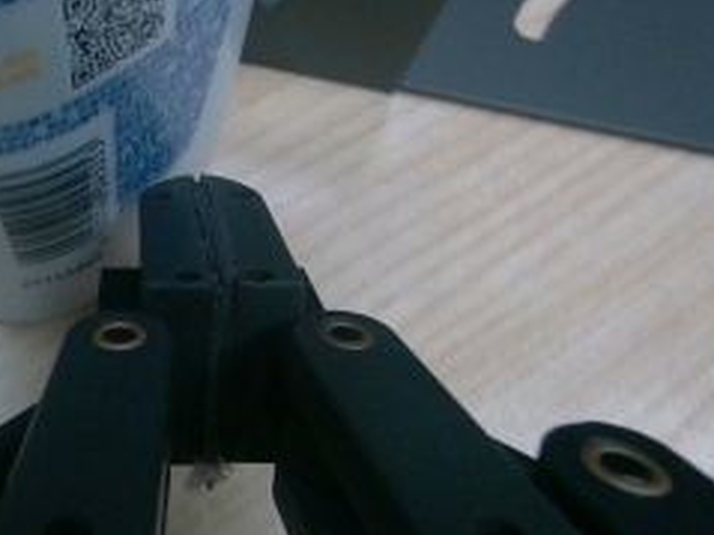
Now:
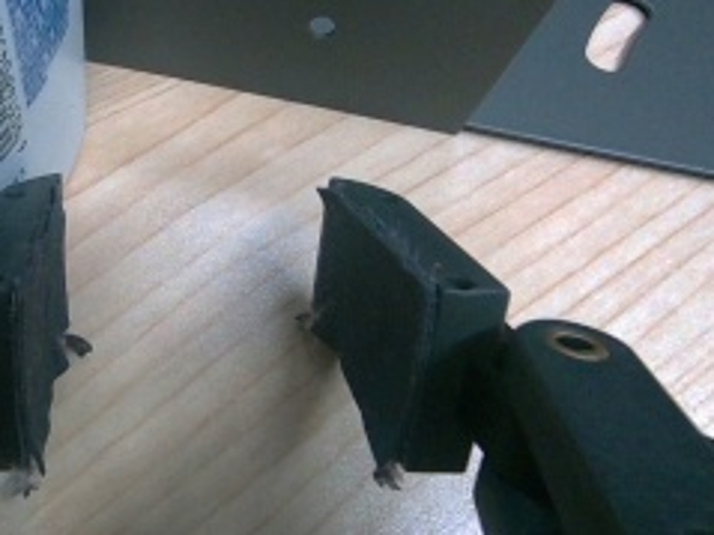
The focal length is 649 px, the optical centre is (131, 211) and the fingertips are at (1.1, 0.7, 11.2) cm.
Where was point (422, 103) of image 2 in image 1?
[361, 66]
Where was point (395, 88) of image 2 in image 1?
[338, 52]
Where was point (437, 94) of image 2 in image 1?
[373, 58]
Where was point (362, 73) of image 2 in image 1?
[308, 39]
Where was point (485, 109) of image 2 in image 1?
[416, 71]
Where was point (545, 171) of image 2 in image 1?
[468, 127]
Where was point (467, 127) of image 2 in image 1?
[402, 87]
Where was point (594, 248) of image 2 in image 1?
[504, 191]
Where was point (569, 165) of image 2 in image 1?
[489, 122]
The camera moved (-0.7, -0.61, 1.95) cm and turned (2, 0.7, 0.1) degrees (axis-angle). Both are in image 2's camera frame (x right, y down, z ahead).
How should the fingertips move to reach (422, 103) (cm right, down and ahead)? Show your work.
Match in image 1: (361, 66)
Lens distortion: small
With the camera's turn undone = (361, 66) rotated by (-2, -0.7, -0.1) degrees = (350, 90)
Shift in x = 350 - 422 = -72 px
Pixels from centre = 350 - 131 = 219 px
Depth = (focal length * move right - pixels from centre * move ahead) / shift = (649 * (-0.7) - 219 * 1.95) / (-72) = (-454.3 - 427.05) / (-72) = -881.35 / (-72) = 12.2 cm
Right of the camera = (x - centre x) * depth / focal length = (422 - 131) * 12.2 / 649 = 5.5 cm
Down from the camera = (y - centre y) * depth / focal length = (103 - 211) * 12.2 / 649 = -2.0 cm
Offset = (right, down, depth) - fingertips = (5.5, -2.0, 12.2) - (1.1, 0.7, 11.2) = (4.4, -2.7, 1.0) cm
Between the fingers? no
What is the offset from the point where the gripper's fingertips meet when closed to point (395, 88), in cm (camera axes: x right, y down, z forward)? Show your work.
Match in image 1: (338, 52)
Lens distortion: small
With the camera's turn undone = (338, 52) rotated by (-2, -0.7, -0.1) degrees = (327, 76)
Shift in x = 327 - 395 = -68 px
Pixels from centre = 327 - 131 = 196 px
Depth = (focal length * move right - pixels from centre * move ahead) / shift = (649 * (-0.7) - 196 * 1.95) / (-68) = (-454.3 - 382.2) / (-68) = -836.5 / (-68) = 12.3 cm
Right of the camera = (x - centre x) * depth / focal length = (395 - 131) * 12.3 / 649 = 5.0 cm
Down from the camera = (y - centre y) * depth / focal length = (88 - 211) * 12.3 / 649 = -2.3 cm
Offset = (right, down, depth) - fingertips = (5.0, -2.3, 12.3) - (1.1, 0.7, 11.2) = (3.9, -3.0, 1.1) cm
Between the fingers? no
